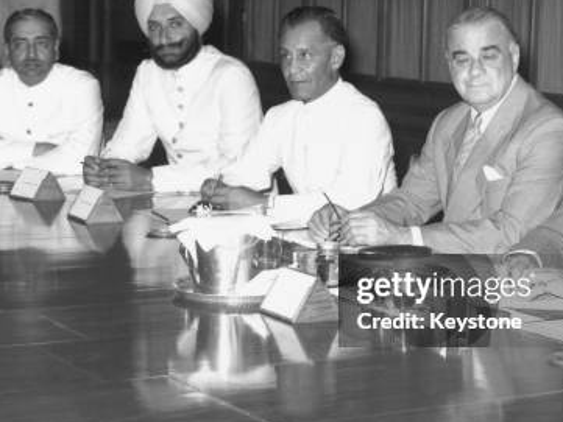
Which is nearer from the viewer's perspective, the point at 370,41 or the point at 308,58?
the point at 308,58

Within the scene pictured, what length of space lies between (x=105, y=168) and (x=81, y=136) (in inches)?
32.0

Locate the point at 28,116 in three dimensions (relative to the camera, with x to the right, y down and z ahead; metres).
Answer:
(-0.93, -0.35, 5.16)

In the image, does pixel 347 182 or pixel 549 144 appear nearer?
pixel 549 144

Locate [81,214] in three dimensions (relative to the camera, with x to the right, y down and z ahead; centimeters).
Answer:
(-52, 1, 367)

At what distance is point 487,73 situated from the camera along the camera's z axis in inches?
133

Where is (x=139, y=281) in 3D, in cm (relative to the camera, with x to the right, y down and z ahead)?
(-29, 14, 286)

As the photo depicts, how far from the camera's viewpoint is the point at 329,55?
4.16m

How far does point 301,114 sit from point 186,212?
65 centimetres

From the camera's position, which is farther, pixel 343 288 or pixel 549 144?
pixel 549 144

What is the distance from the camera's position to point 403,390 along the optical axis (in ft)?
6.71

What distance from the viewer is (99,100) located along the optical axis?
520cm

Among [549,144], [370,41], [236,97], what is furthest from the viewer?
[370,41]

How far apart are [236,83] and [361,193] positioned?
100 centimetres

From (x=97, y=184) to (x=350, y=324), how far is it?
2.07 meters

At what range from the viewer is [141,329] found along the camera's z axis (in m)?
2.42

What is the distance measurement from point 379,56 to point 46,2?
307 centimetres

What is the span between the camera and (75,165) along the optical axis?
4.83 m

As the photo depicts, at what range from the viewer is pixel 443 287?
7.76 feet

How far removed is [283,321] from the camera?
2.47m

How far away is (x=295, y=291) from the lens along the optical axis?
2.47m

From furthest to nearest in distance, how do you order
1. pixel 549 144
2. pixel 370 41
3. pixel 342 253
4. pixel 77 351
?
pixel 370 41
pixel 549 144
pixel 342 253
pixel 77 351

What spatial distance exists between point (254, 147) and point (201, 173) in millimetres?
189
